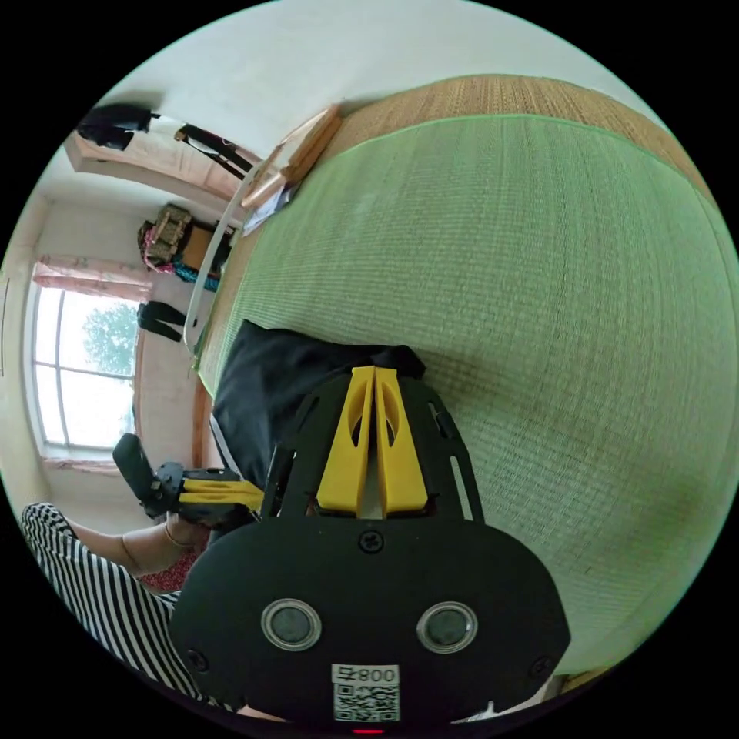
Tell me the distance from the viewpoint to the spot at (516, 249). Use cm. The depth is 13.7 centimeters.
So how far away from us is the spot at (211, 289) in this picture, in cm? The spot at (211, 289) sits about 182.6 centimeters away.
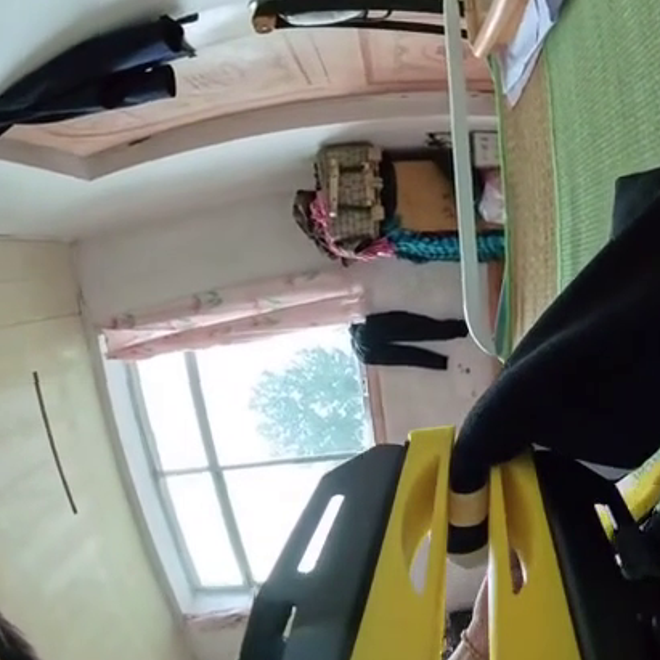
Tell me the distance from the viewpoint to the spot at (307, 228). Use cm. The depth is 248.6 centimeters.
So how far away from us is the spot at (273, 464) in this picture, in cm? The spot at (273, 464) sits about 332.6 centimeters away.
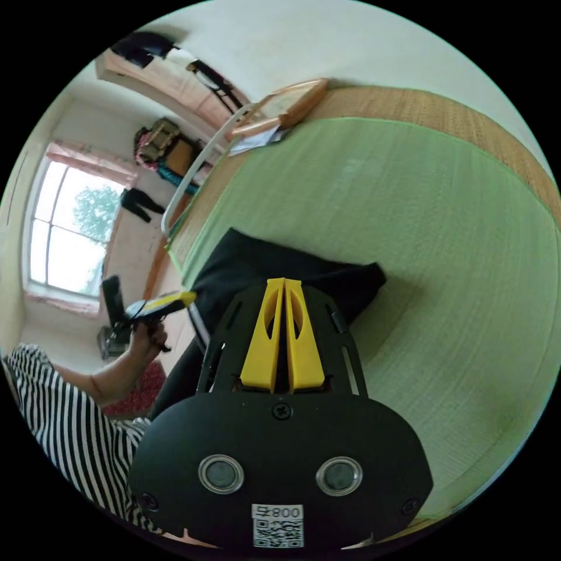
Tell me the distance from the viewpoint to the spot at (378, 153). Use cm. The depth is 21.6 centimeters.
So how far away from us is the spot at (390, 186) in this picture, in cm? The spot at (390, 186) sits about 20.2 centimeters away.
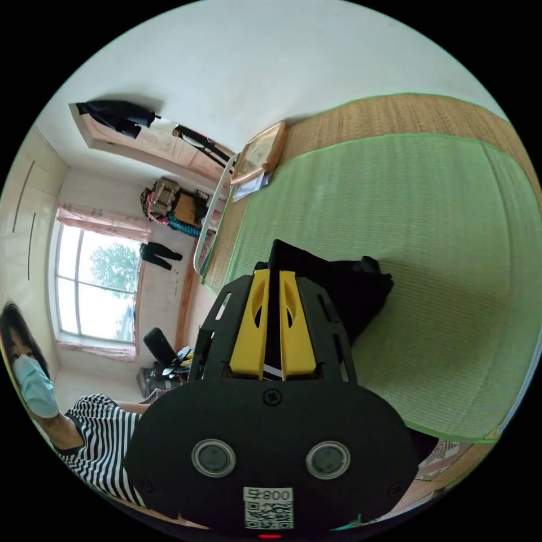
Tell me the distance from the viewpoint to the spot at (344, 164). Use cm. The depth is 36.2 centimeters.
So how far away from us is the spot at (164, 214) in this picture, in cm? The spot at (164, 214) sits about 160.9 centimeters away.
